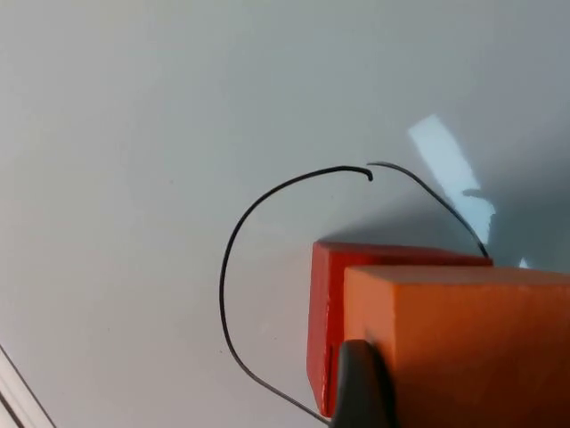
Q1. How far is the point at (93, 274) from me, looking through this camera? Use cm.
A1. Approx. 21.1 centimeters

Q2. Tell me the distance between the camera and the point at (69, 143). Use cm.
A2. Approx. 21.1 centimeters

Q3. Would the point at (94, 342) be more than 44 centimeters from the camera in this shot?
A3. No

Q4. Could you work out the distance between the point at (510, 178) and the point at (274, 25)? Use cm.
A4. Approx. 11.1 centimeters

Q5. From the viewpoint of this shot, is the point at (510, 178) under 11 centimeters away?
A5. No

